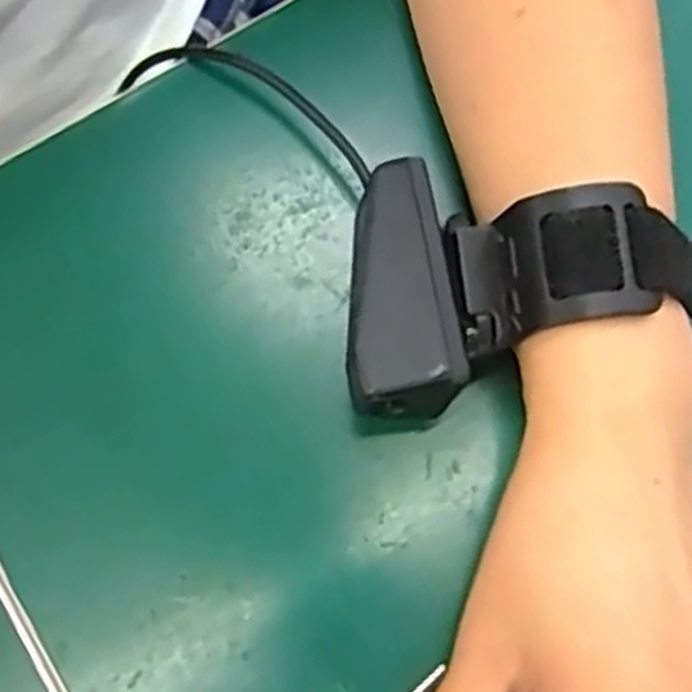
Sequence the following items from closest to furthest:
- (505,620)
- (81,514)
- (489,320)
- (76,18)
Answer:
(505,620) < (489,320) < (76,18) < (81,514)

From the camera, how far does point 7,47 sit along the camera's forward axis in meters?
0.394

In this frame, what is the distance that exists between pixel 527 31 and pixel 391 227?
63 mm

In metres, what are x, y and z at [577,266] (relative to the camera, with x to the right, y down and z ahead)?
(0.058, -0.020, 0.235)

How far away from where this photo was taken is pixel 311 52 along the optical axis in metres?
0.314

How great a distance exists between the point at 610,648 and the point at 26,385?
363mm

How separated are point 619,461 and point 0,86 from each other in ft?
0.981

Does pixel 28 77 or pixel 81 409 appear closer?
pixel 28 77

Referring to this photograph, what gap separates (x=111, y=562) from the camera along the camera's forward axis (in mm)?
482

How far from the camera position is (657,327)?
240mm

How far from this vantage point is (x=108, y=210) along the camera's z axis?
0.514m

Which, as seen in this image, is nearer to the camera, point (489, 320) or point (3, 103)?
point (489, 320)

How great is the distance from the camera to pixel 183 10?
0.452 m

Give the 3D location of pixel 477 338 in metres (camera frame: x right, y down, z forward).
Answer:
(0.036, -0.002, 0.257)

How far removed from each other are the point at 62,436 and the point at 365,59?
276mm

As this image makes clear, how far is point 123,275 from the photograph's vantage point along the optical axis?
516mm

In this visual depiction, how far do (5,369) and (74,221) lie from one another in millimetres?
86

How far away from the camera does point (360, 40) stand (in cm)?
31.0

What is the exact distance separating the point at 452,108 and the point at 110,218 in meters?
0.280

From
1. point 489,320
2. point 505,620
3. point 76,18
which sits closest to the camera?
point 505,620

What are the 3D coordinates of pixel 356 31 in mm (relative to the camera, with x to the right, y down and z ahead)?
(3, -101, 311)

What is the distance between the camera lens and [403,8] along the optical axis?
1.005 ft

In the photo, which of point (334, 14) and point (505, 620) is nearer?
point (505, 620)
